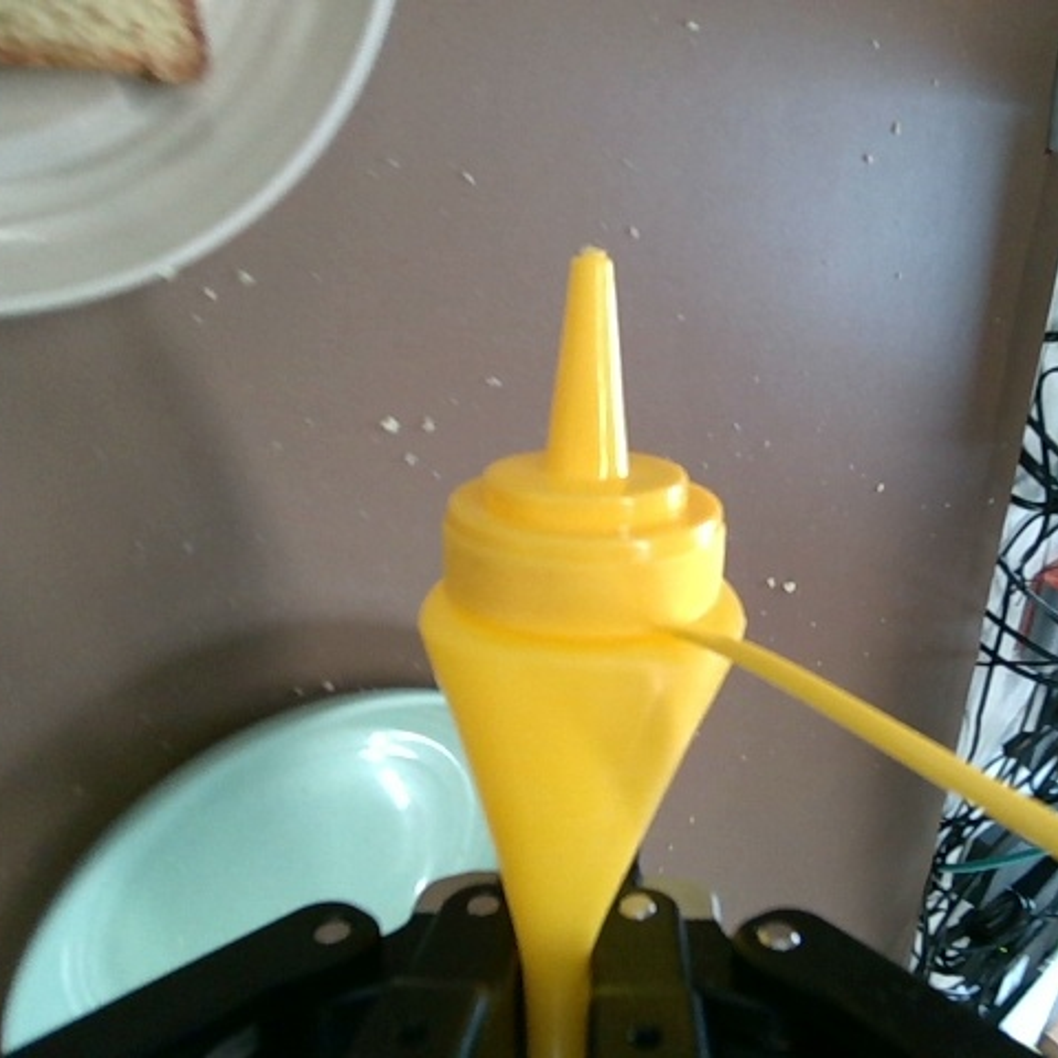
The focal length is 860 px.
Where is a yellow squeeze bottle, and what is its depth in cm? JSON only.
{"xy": [585, 545], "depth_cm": 10.3}
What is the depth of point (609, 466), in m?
0.111
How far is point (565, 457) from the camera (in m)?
0.110
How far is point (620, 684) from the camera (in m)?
0.105
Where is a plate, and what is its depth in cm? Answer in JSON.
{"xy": [80, 186], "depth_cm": 18.9}
